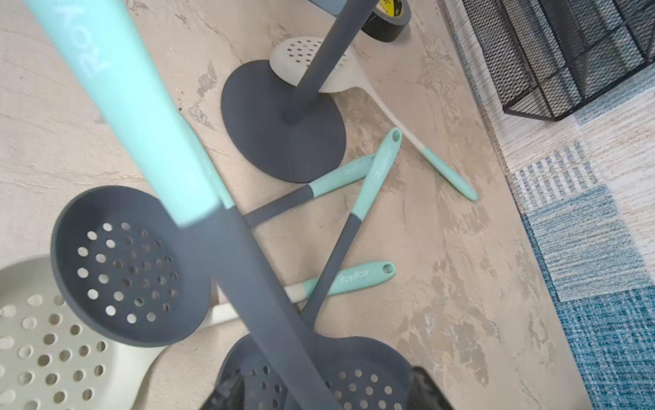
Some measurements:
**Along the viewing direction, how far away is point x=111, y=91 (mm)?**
98

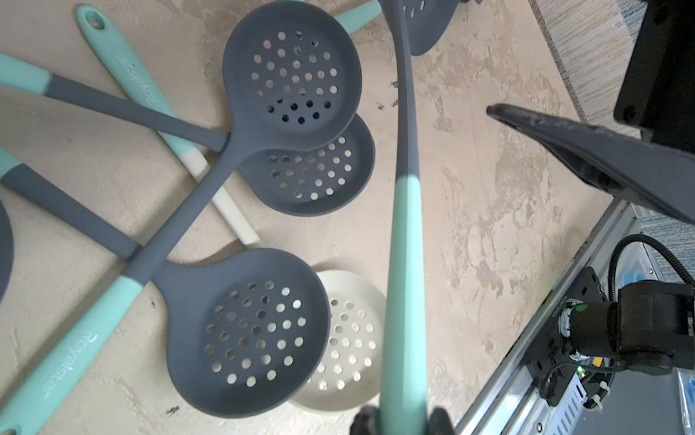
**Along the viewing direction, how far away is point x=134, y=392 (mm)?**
260

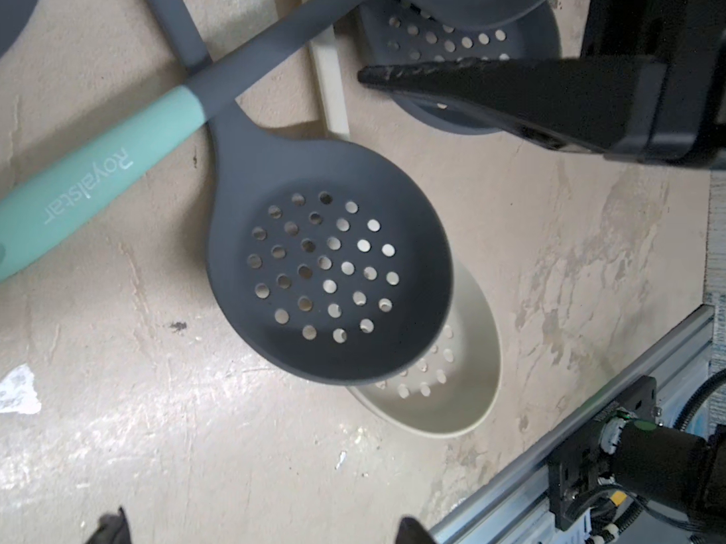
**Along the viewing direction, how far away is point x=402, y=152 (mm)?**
258

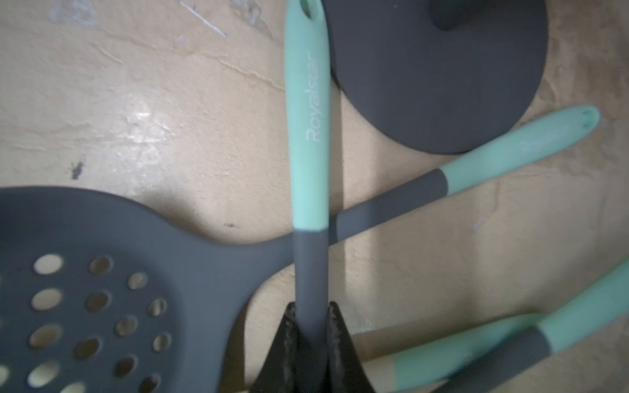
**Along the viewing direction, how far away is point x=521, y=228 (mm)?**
131

